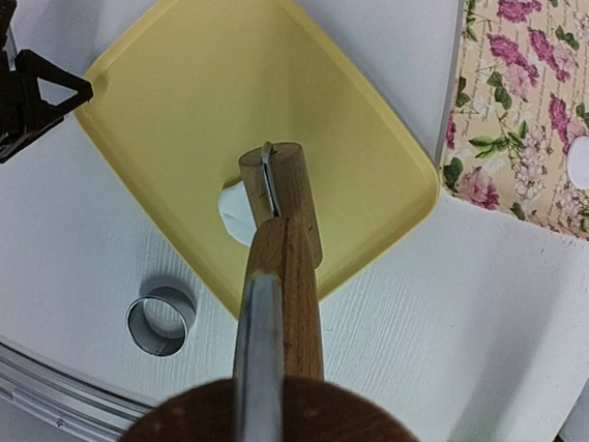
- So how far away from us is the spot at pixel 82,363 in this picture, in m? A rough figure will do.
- about 0.34 m
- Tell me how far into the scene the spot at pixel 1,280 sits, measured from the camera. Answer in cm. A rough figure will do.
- about 33 cm
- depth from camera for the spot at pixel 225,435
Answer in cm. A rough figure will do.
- about 5 cm
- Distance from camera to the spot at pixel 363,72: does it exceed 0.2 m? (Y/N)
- Y
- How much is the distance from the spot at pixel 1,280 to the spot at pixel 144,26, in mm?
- about 344 mm
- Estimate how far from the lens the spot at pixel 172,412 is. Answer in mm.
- about 53 mm
